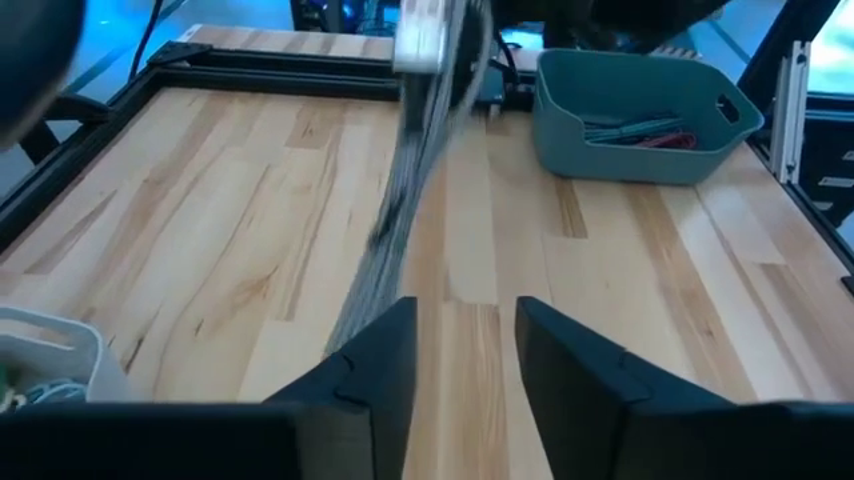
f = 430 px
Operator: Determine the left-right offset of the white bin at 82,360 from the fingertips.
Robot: About 8.3 in left.
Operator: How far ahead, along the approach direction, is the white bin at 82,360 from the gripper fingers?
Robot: That'd be 4.3 in.
